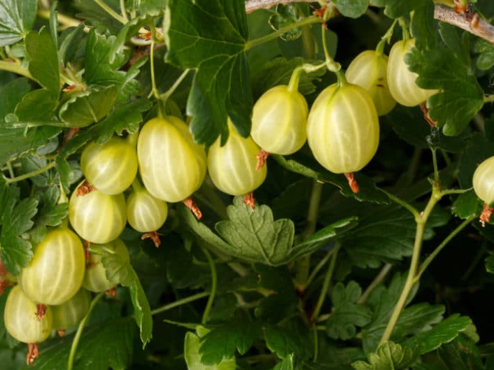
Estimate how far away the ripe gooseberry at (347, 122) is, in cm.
39.2
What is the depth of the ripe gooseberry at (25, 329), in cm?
44.2
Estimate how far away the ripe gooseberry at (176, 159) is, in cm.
40.2
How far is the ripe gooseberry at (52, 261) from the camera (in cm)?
42.7
